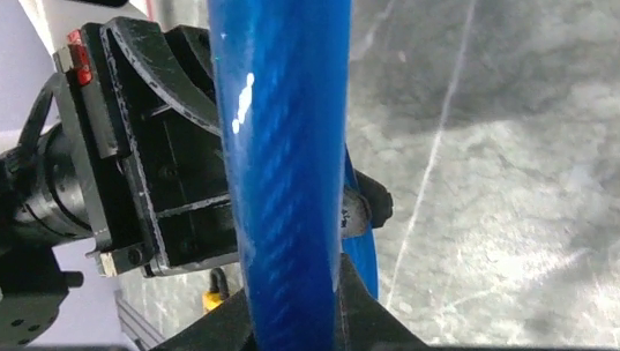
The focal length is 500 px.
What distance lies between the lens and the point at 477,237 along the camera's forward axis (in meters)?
0.24

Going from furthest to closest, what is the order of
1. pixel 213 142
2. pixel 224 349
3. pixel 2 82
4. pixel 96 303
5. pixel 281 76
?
pixel 96 303, pixel 2 82, pixel 213 142, pixel 224 349, pixel 281 76

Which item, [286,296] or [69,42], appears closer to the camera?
[286,296]

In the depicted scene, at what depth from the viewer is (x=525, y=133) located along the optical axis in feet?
0.68

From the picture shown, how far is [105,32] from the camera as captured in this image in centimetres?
19.2

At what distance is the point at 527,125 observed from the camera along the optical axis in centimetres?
20.7

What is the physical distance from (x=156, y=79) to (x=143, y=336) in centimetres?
70.4

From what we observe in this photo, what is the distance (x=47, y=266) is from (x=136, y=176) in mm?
126

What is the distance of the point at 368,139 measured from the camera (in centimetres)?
28.6

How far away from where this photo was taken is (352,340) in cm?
7.9

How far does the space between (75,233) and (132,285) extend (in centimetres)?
59.9

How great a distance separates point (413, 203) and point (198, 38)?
0.448ft

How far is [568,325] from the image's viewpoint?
0.21 metres

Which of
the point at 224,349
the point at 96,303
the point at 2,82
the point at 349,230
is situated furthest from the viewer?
the point at 96,303

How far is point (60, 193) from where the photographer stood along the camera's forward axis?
0.720 ft

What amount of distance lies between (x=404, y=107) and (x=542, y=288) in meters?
0.11

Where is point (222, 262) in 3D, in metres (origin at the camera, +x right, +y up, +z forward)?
(-0.033, -0.033, 0.191)

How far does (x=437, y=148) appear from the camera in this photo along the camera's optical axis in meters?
0.25

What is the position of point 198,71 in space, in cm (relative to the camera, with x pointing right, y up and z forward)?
(-4.7, 4.4, 21.6)

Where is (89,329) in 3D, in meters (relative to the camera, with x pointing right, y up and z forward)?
(-0.377, -0.264, 0.860)

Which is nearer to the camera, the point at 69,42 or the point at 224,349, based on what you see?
the point at 224,349

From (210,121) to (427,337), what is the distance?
0.18 m

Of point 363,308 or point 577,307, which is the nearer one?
point 363,308
